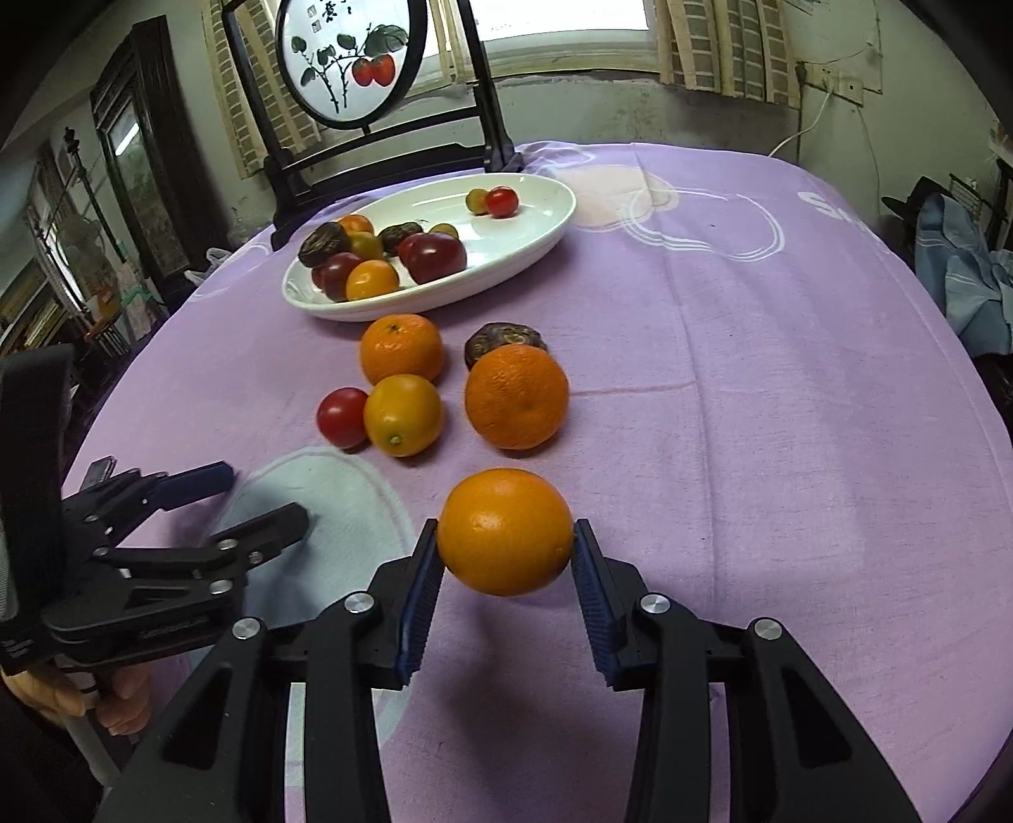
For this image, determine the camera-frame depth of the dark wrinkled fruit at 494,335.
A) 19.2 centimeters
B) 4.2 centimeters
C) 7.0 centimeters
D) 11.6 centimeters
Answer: A
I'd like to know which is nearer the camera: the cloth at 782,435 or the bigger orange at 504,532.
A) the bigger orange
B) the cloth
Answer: A
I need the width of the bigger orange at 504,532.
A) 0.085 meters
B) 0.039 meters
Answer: B
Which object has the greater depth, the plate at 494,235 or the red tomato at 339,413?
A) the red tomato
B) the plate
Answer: B
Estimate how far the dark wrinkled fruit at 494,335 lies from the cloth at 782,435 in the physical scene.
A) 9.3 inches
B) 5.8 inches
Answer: B
